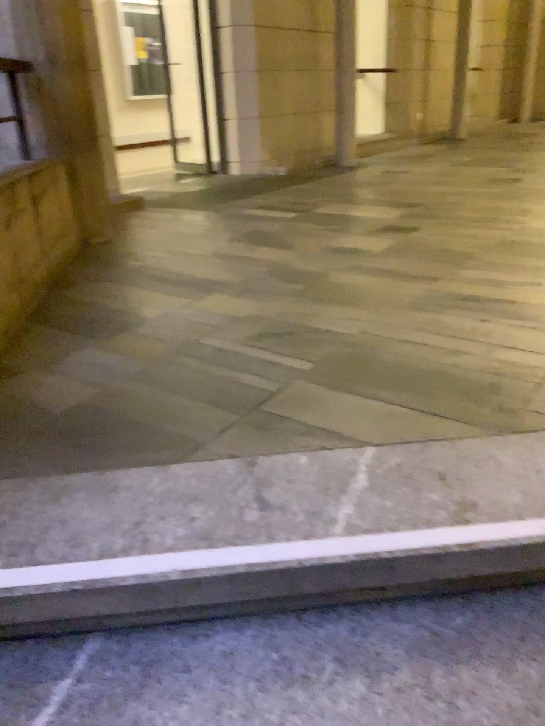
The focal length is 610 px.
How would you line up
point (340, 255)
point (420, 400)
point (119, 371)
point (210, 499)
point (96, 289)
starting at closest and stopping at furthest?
point (210, 499) < point (420, 400) < point (119, 371) < point (96, 289) < point (340, 255)

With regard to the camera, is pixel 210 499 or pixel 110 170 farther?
pixel 110 170

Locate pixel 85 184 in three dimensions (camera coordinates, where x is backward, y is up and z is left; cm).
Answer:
(-331, 93, 101)

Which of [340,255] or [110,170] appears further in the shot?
[110,170]

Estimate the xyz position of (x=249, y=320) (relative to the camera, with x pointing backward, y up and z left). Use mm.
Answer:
(-2223, 127, 78)

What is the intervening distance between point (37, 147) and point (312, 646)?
2911mm

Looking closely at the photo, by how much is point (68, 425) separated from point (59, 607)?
1.89ft

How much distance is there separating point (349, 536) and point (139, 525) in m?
0.41

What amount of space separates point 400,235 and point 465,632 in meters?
2.54

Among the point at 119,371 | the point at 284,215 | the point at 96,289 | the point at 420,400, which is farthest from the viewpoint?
the point at 284,215

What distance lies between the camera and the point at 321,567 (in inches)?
43.4

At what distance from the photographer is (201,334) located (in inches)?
83.4

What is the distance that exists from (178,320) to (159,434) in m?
0.81

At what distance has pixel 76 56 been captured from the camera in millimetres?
3178

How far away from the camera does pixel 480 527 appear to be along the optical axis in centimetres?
114

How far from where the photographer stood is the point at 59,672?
1.08m

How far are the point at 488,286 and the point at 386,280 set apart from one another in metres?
0.41

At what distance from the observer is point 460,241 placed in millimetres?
3191

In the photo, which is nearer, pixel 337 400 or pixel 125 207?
pixel 337 400

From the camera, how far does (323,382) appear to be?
1.74m

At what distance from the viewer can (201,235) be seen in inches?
138

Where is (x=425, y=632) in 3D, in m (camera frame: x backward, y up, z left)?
(-1.12, -0.51, -0.28)

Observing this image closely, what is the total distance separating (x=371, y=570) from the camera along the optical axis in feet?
3.69
